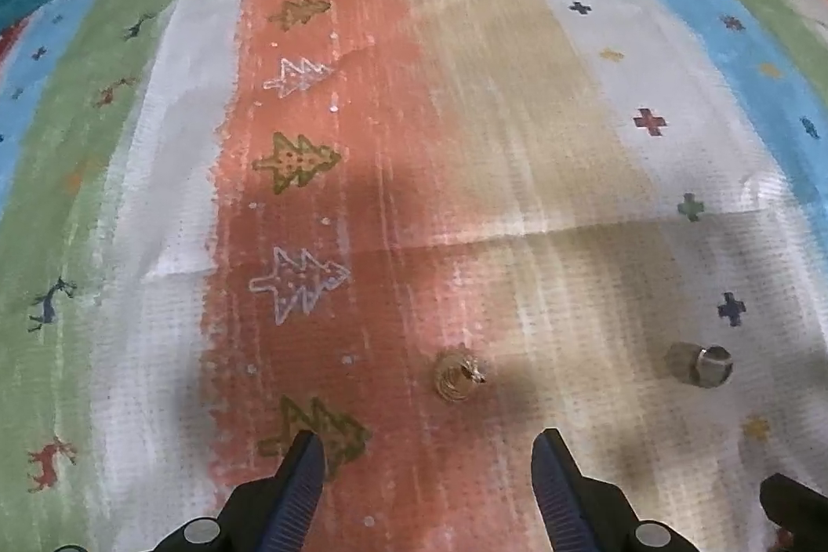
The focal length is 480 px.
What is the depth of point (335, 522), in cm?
16.1
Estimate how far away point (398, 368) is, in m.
0.185
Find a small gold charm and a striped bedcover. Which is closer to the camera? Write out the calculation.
Small gold charm: at (459, 374), depth ≈ 18.5 cm
Striped bedcover: at (302, 151), depth ≈ 22.2 cm
Depths: 18.5 < 22.2
Closer: small gold charm
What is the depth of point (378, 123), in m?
0.229
